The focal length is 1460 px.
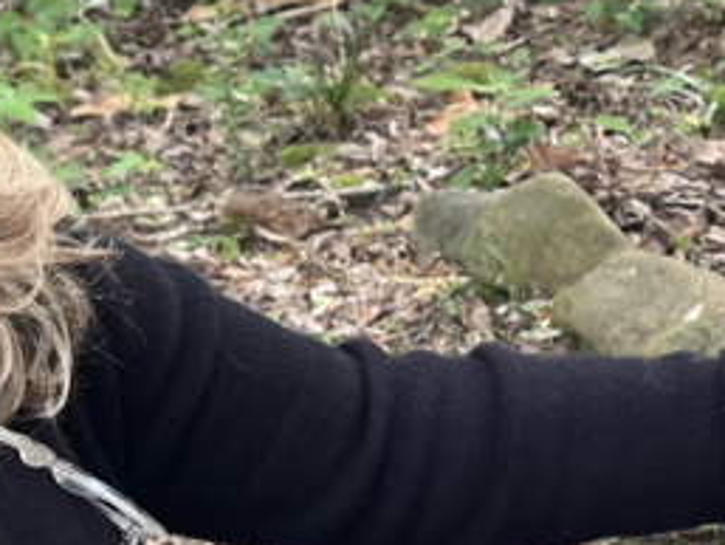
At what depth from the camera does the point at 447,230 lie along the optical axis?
13.8 ft

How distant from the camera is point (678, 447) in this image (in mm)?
1710

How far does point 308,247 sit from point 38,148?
5.35 feet

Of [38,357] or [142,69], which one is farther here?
[142,69]

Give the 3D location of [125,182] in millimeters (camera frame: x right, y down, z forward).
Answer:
(-822, -319, 5292)

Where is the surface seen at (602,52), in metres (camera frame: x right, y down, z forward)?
(0.93, -0.86, 5.62)

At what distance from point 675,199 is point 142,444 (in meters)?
2.66

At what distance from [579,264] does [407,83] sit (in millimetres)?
2139

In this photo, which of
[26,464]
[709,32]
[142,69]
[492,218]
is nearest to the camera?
[26,464]

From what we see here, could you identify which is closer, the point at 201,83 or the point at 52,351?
the point at 52,351

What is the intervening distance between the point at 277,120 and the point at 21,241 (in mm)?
3847

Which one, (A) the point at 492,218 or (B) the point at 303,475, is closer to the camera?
(B) the point at 303,475

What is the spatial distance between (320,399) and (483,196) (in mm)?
2551

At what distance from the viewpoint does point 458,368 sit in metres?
1.80

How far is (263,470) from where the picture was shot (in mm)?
1757

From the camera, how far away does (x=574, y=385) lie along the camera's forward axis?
175 cm

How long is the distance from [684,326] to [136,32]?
14.8 feet

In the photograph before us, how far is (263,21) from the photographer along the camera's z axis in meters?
6.53

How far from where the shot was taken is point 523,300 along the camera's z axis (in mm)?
3810

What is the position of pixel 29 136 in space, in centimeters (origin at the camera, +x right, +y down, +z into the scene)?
(-127, -52, 584)

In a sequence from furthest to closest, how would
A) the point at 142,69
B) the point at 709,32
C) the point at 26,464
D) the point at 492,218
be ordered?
the point at 142,69 → the point at 709,32 → the point at 492,218 → the point at 26,464

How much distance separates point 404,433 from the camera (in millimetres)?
1761

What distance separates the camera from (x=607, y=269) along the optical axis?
3483mm
